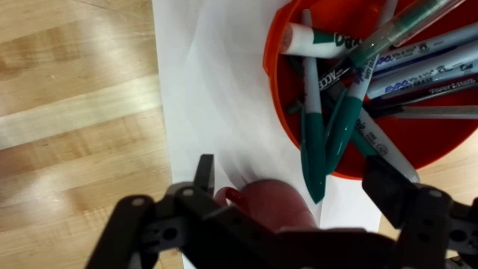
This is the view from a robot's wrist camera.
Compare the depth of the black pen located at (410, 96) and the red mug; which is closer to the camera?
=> The black pen, by the look of it.
